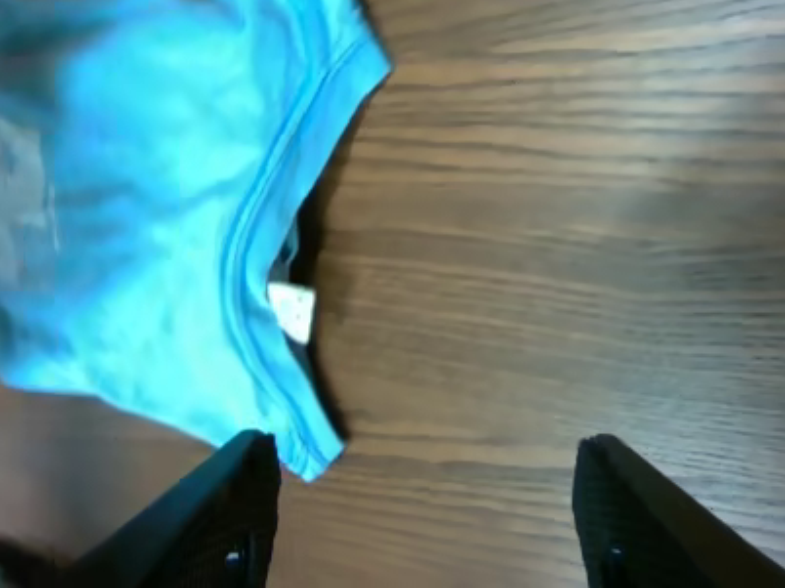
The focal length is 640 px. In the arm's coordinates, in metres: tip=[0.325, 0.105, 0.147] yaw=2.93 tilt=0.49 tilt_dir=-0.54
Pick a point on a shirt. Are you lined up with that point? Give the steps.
Shirt: pixel (139, 196)
Going straight down, the gripper lands at: (623, 227)
Gap right in the picture ≈ -0.209 m
Gap up in the picture ≈ -0.004 m
Picture right, in the arm's axes = (cos(yaw), sin(yaw)) = (cos(2.93), sin(2.93)) = (-0.978, 0.210)
Picture up, in the arm's axes = (-sin(yaw), cos(yaw)) = (-0.210, -0.978)
Move = gap right × picture right + gap up × picture up = -0.209 × (-0.978, 0.210) + (-0.004) × (-0.210, -0.978) = (0.205, -0.040) m
Goal = tip + move = (0.325, 0.105) + (0.205, -0.040) = (0.530, 0.065) m
Distance to move = √(0.205² + (-0.040)²) = 0.209 m
Lined up (within 0.02 m)? 0.209 ≥ 0.02, so no
